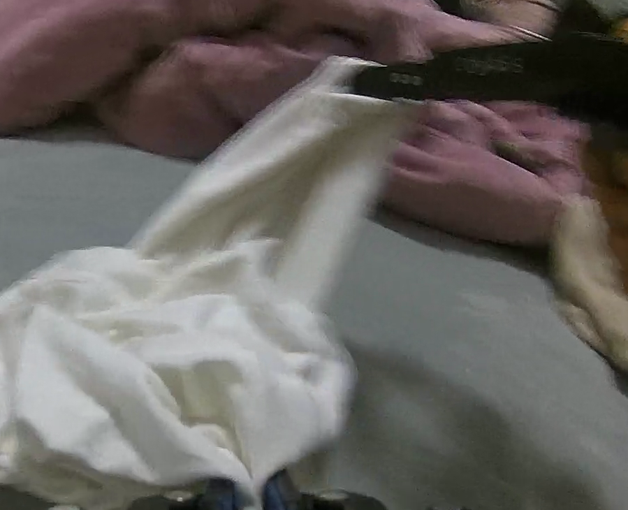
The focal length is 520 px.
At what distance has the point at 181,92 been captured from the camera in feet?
1.47

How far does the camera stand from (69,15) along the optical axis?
405mm

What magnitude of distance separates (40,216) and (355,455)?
0.27 metres

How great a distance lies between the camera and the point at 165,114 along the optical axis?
457 millimetres

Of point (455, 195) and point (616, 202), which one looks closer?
point (616, 202)

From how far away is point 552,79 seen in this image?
0.17 m

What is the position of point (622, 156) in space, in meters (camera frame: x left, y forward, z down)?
(-0.131, 0.190, -0.047)

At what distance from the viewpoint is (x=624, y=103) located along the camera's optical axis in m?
0.16

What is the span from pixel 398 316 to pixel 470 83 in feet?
0.67

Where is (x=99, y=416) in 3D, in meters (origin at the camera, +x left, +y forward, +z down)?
(0.054, 0.117, 0.040)

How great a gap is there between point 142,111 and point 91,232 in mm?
173

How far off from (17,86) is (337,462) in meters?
0.43

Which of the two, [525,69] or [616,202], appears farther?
[616,202]

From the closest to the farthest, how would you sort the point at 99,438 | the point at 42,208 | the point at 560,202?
the point at 99,438 < the point at 42,208 < the point at 560,202

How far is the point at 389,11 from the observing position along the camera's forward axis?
0.45 m

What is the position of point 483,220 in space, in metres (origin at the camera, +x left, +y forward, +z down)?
(-0.170, 0.502, -0.039)

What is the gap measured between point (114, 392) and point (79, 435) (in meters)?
0.01

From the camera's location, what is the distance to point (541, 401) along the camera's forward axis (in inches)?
13.20

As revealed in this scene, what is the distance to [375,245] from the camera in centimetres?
44.1

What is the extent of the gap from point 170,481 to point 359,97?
168 mm

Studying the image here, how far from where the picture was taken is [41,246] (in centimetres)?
30.4

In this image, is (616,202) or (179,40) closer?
(616,202)

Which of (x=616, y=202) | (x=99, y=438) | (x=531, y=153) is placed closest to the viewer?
(x=99, y=438)
